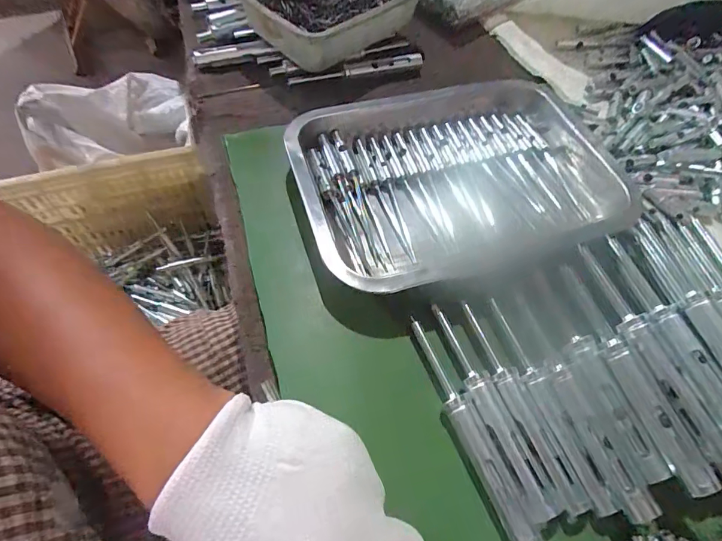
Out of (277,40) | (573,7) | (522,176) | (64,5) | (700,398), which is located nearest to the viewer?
(700,398)

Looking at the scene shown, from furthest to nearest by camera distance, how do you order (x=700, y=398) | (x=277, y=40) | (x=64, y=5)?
1. (x=64, y=5)
2. (x=277, y=40)
3. (x=700, y=398)

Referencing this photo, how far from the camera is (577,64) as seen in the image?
491 millimetres

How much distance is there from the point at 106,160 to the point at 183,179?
0.128 metres

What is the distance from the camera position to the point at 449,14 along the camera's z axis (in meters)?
0.515

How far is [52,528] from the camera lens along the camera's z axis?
8.13 inches

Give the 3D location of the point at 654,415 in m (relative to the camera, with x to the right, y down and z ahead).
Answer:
(0.170, 0.084, 0.254)

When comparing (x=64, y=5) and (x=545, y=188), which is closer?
(x=545, y=188)

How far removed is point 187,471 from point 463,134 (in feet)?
1.160

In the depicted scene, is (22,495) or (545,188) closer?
(22,495)

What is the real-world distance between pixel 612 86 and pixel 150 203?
78.2cm

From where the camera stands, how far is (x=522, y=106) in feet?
1.396

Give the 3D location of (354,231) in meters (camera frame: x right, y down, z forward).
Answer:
(-0.005, -0.031, 0.353)

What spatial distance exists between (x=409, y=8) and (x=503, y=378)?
391mm

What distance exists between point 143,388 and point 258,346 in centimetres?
9.5

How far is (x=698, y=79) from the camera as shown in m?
0.445

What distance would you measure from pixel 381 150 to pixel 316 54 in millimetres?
122

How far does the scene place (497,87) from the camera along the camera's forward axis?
1.361 ft

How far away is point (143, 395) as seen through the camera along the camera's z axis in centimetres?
21.7

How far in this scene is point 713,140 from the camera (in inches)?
15.80

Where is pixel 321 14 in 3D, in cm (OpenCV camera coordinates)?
(-4.3, -28.2, 48.1)

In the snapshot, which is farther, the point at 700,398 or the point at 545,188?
the point at 545,188

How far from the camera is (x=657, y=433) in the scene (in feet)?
0.826
